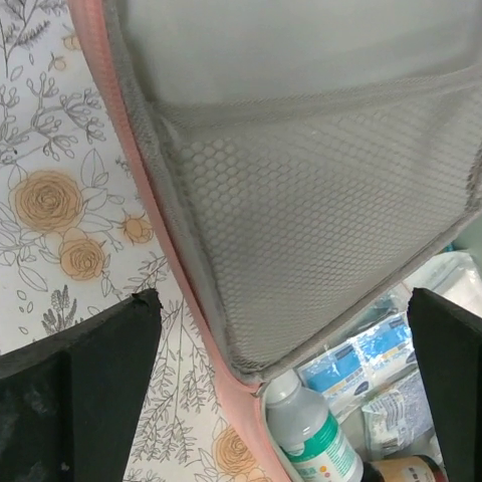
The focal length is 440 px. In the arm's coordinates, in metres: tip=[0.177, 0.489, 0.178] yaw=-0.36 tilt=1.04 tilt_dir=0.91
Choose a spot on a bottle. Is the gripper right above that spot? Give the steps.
Bottle: pixel (309, 437)
Where the gripper would land: (253, 297)
Offset right in the image ≈ 0.076 m
Offset up in the image ≈ -0.094 m
Image right, in the arm's axes = (cos(yaw), sin(yaw)) = (cos(-0.36), sin(-0.36)) = (0.936, -0.352)
Image up, in the arm's axes = (-sin(yaw), cos(yaw)) = (0.352, 0.936)
Move = offset right × image right + offset up × image up = 0.076 × (0.936, -0.352) + (-0.094) × (0.352, 0.936) = (0.038, -0.115) m
Goal = tip + move = (0.177, 0.489) + (0.038, -0.115) = (0.215, 0.374) m
Distance to move = √(0.038² + (-0.115)²) = 0.121 m
Lined up (within 0.02 m)? 0.121 ≥ 0.02, so no
